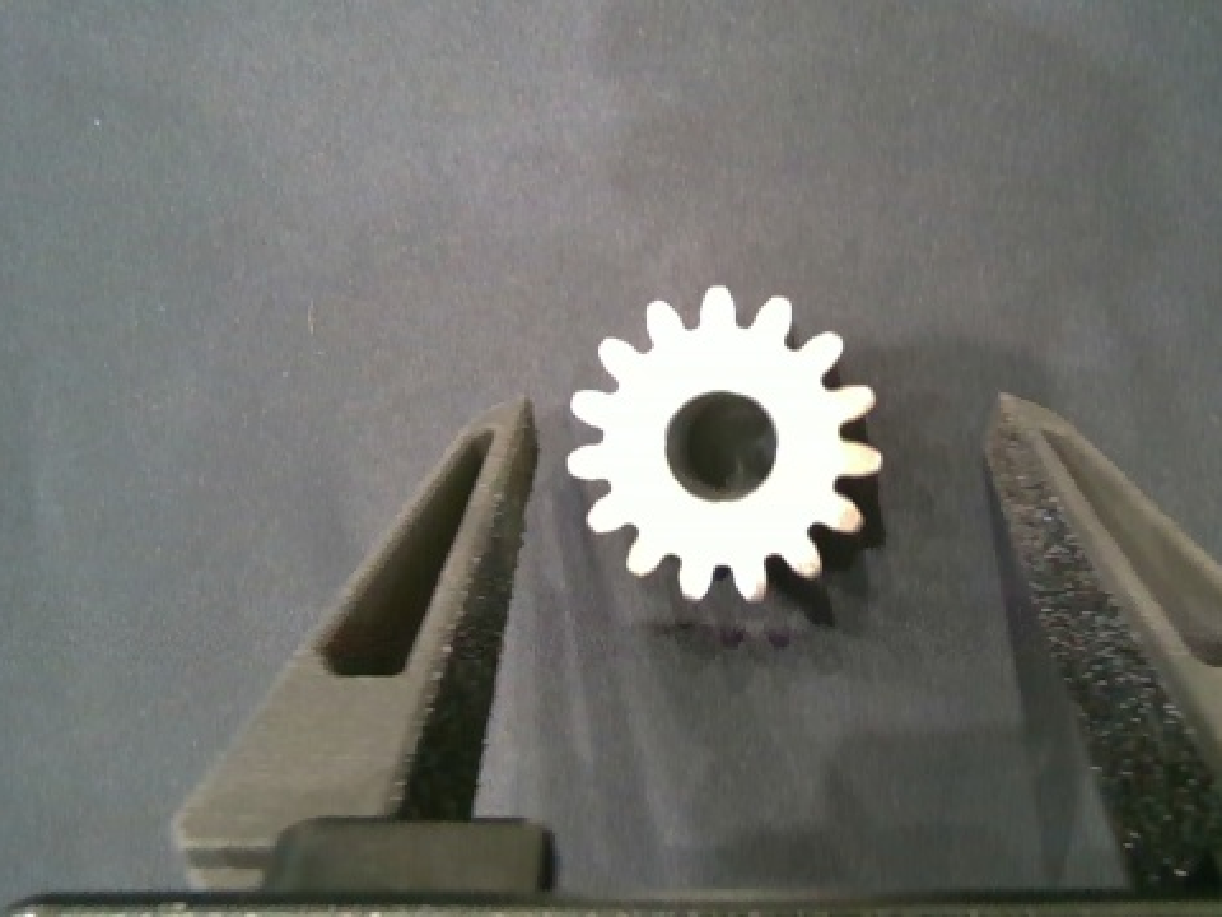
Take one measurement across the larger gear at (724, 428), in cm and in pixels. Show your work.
True size: about 3.6 cm
Edges: (724, 289), (724, 566)
Apparent size = 566 - 289 = 277 px
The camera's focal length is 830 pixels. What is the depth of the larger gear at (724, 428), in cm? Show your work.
Depth = focal length * true size / apparent size = 830 * 3.6 / 277 = 10.8 cm
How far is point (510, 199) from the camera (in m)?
0.14
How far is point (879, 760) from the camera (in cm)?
13.4
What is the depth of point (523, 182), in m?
0.14
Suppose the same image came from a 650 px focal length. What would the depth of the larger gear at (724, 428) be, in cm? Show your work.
Depth = focal length * true size / apparent size = 650 * 3.6 / 277 = 8.4 cm
